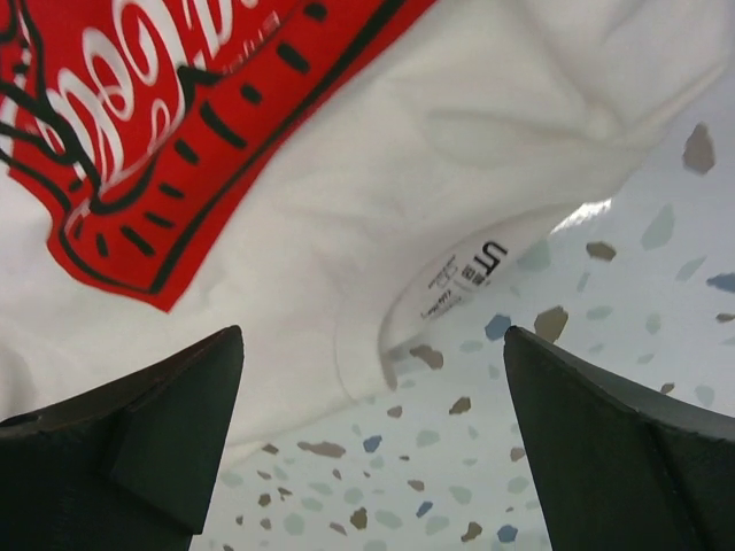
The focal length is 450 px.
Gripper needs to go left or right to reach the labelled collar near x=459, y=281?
Right
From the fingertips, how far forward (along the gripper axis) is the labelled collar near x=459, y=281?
54 millimetres
